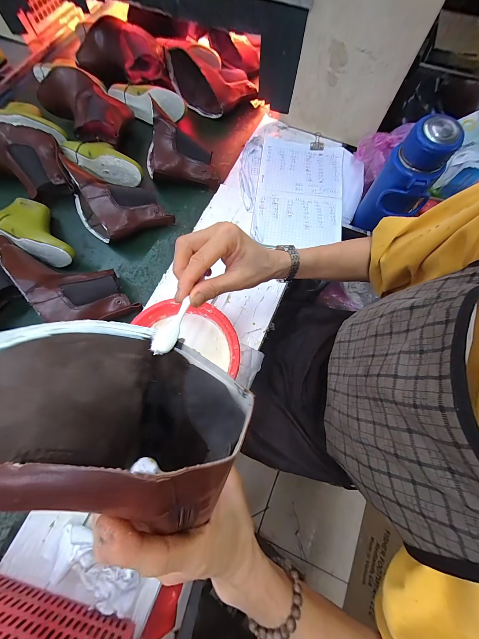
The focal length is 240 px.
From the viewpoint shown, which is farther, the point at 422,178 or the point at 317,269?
the point at 422,178

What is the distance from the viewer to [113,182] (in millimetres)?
596

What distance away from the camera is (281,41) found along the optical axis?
55.5 centimetres

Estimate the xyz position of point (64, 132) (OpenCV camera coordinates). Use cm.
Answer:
(-45.8, -48.8, 61.9)

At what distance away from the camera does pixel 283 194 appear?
56.7cm

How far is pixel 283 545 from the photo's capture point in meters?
0.972

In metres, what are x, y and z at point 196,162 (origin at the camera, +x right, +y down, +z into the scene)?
(-0.105, -0.383, 0.576)

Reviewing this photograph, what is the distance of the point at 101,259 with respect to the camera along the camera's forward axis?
55.3cm

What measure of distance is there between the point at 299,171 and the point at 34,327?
63.9 cm

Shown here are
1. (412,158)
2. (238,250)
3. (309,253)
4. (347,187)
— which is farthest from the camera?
(347,187)

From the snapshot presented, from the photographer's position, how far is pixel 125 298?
0.486 m

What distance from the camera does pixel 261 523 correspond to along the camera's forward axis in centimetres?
98.9

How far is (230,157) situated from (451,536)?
0.788 metres

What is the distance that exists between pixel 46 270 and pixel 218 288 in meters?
0.424

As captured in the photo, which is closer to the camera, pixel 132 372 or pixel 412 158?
pixel 132 372

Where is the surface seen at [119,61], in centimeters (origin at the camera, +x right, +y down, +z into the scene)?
(-33.8, -72.4, 66.3)

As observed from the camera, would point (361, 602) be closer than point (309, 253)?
No

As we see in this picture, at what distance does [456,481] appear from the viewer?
155 mm

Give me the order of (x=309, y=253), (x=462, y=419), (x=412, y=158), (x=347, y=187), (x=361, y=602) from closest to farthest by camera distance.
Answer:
(x=462, y=419) < (x=309, y=253) < (x=412, y=158) < (x=347, y=187) < (x=361, y=602)

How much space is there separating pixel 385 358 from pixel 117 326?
243 mm

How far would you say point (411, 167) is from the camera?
427 mm

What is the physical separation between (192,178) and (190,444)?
59.5 centimetres
